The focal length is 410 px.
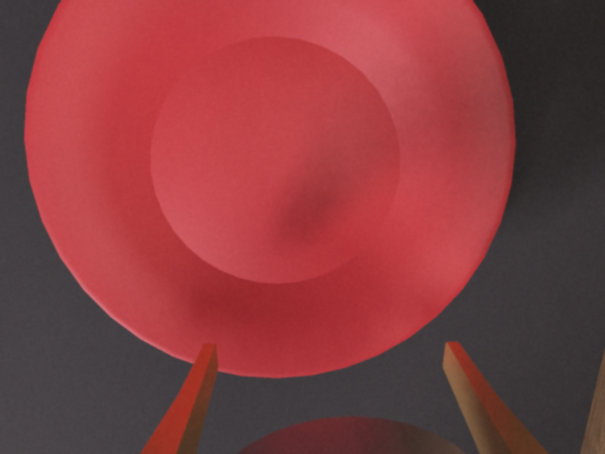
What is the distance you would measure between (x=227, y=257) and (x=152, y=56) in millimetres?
92

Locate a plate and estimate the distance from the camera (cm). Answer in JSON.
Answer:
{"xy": [270, 169], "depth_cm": 18.4}

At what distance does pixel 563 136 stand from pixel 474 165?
0.167 feet

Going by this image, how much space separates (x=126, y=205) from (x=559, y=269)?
0.213 m

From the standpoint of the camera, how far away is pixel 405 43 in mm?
161

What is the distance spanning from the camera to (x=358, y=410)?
0.239m

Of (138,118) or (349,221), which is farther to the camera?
(349,221)

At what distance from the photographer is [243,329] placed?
201 millimetres

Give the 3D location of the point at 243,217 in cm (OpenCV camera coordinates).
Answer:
(-2.7, -0.5, 19.2)

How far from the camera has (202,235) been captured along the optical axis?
0.637ft

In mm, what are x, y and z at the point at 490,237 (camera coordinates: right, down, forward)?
(82, 5, 180)

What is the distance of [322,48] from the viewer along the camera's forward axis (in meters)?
0.168

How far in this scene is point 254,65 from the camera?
169mm

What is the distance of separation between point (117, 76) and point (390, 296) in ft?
0.496

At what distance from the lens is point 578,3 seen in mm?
169

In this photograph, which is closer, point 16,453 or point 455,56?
point 455,56

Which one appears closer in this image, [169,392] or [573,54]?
[573,54]

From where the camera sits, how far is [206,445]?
9.60 inches
